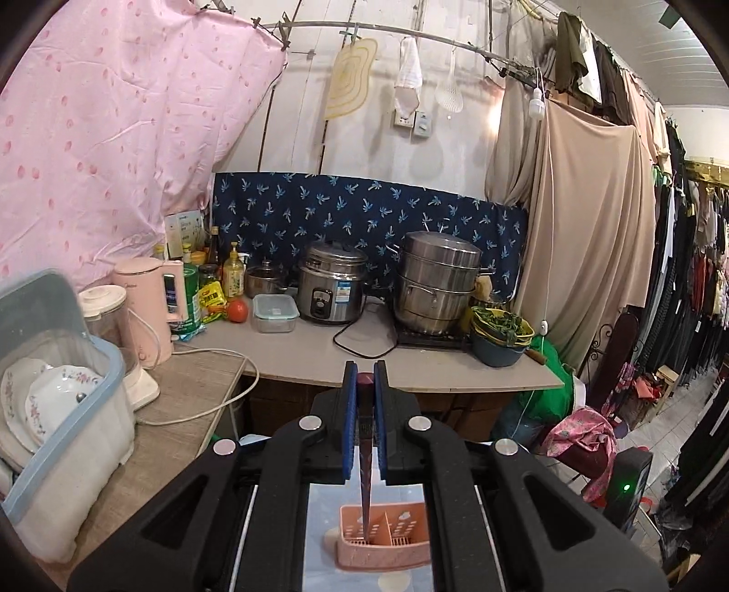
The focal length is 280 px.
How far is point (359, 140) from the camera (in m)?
1.120
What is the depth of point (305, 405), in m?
0.864
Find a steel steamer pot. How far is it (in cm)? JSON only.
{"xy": [438, 268], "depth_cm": 84.8}
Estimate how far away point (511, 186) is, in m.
1.127
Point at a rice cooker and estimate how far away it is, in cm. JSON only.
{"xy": [332, 270], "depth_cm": 91.9}
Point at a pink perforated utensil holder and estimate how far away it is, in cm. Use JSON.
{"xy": [401, 533], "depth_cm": 32.0}
